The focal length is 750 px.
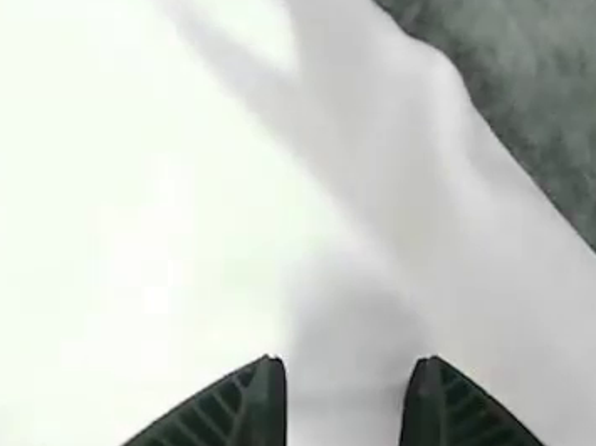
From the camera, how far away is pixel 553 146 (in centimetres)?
16.8

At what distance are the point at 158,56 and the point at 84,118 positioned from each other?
2.2 cm

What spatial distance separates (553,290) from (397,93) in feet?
0.184

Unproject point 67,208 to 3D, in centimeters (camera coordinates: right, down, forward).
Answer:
(-5.1, -0.3, 17.4)

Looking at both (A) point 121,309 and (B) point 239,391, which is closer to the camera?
(B) point 239,391

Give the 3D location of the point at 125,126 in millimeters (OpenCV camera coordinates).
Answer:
(-37, -21, 166)

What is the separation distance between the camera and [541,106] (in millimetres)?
165

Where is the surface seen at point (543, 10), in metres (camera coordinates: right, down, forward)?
(0.051, -0.044, 0.159)

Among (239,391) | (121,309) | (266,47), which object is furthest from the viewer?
(121,309)

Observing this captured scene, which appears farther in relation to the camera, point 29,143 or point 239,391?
point 29,143

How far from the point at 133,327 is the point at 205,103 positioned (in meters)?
0.057

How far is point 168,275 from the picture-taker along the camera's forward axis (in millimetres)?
176

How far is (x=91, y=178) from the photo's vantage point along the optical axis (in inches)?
6.73

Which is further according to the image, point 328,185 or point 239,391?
point 328,185

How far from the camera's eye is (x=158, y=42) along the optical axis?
0.519 ft

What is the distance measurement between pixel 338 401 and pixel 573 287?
6.0cm

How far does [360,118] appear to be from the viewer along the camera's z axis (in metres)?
0.162

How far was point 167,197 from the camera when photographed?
0.558 ft

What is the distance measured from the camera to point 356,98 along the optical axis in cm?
16.1

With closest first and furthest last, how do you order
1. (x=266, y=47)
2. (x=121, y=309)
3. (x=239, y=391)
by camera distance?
(x=239, y=391)
(x=266, y=47)
(x=121, y=309)

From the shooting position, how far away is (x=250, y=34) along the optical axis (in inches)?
6.20

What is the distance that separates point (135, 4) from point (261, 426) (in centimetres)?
8.9

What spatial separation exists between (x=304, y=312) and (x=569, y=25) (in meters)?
0.084
